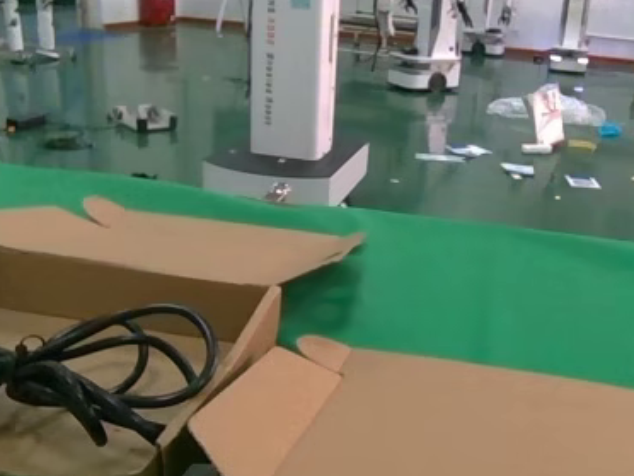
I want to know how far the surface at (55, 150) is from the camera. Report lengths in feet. 12.4 ft
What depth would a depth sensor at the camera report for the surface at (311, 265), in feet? 1.8 ft
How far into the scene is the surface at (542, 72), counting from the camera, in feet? 20.5 ft
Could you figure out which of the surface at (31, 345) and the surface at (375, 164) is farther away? the surface at (375, 164)
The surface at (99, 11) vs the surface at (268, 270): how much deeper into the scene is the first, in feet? 19.7 ft
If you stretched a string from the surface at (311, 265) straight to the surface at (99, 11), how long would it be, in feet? 22.0 ft
